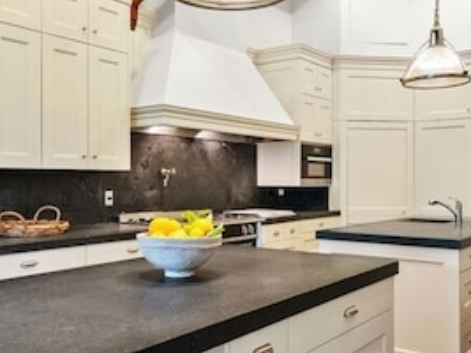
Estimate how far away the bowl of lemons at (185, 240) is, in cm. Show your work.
Edges: (137, 243), (222, 243)
Real span ≈ 27.4 cm
Apparent span = 222 − 137 = 85 px
Focal length ≈ 530 px
Depth = focal length × real span ÷ apparent span = 530 × 27.4 ÷ 85 = 170.8 cm
